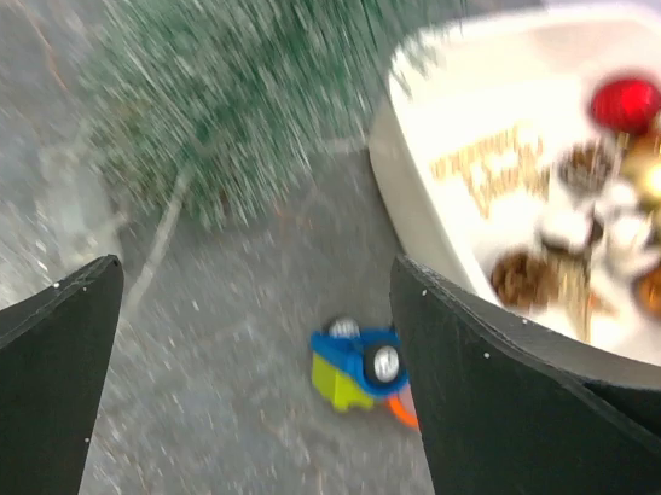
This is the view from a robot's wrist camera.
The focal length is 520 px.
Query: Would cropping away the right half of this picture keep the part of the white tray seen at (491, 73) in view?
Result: no
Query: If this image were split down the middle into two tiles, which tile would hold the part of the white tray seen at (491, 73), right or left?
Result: right
